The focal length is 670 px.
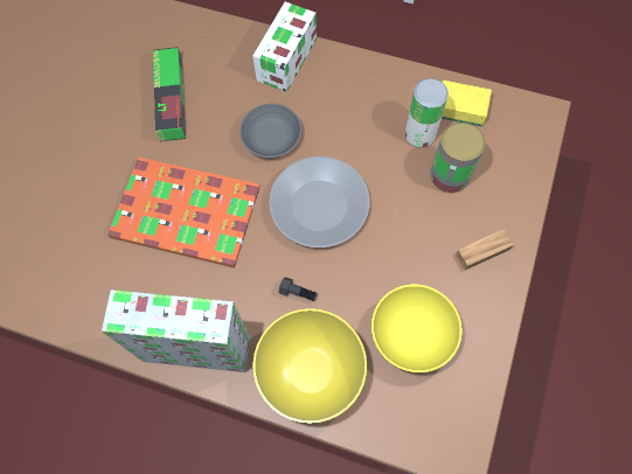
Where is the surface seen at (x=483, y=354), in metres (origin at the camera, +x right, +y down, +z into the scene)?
(0.252, 0.177, 1.016)

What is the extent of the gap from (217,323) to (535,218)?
56.6 centimetres

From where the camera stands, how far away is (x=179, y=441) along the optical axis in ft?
6.125

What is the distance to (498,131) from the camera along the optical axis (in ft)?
3.788

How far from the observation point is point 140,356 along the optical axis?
3.199ft

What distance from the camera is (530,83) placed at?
2275 mm

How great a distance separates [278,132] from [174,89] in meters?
0.197

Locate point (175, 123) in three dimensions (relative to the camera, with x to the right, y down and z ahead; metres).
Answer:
(-0.239, -0.194, 1.128)

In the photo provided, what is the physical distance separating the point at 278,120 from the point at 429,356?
0.475m

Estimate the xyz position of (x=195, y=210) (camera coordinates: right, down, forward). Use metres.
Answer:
(-0.199, -0.043, 1.095)

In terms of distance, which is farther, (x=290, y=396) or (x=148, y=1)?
(x=148, y=1)

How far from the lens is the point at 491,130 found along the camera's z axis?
115.6cm

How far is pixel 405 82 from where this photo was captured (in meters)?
1.194

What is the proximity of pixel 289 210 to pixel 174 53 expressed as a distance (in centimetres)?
36.3

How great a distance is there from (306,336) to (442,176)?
334 millimetres

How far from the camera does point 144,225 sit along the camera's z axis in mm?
1087

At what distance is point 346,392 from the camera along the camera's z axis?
0.974 m

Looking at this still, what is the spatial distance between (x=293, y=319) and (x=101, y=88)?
572 millimetres

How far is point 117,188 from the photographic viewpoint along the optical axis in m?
1.126
